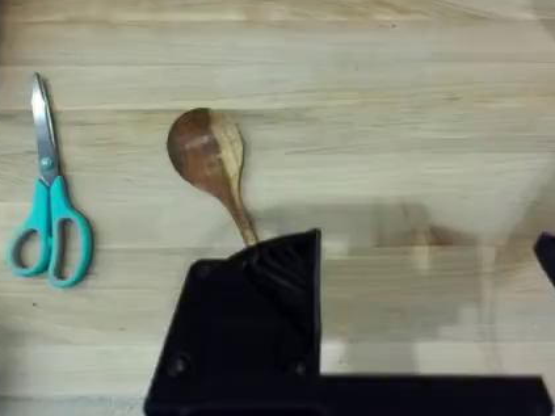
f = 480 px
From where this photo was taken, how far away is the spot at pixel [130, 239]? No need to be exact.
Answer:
478 millimetres
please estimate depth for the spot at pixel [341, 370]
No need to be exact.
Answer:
447 millimetres
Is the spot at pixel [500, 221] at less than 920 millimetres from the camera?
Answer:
Yes
